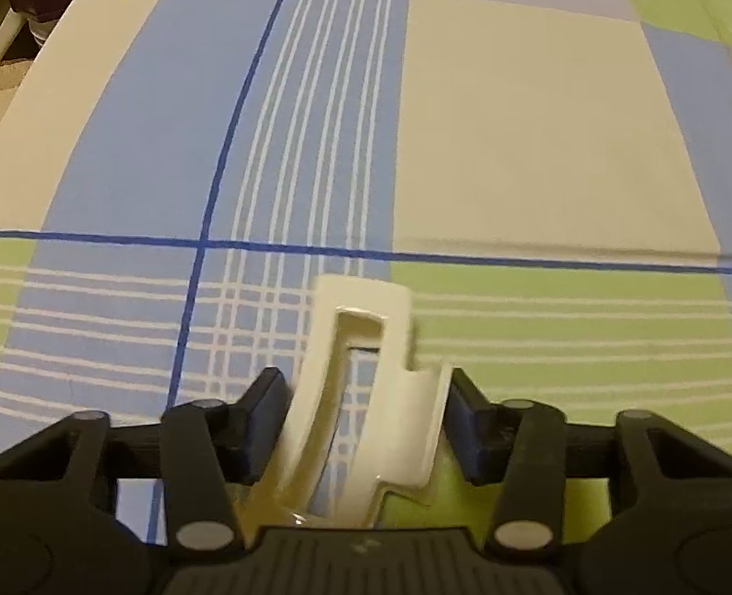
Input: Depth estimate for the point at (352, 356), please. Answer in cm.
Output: 17.7 cm
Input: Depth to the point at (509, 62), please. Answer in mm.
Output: 252 mm
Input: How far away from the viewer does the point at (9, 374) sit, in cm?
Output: 17.4 cm
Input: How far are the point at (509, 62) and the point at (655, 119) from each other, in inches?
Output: 3.2 in
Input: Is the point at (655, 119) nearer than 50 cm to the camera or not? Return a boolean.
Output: True
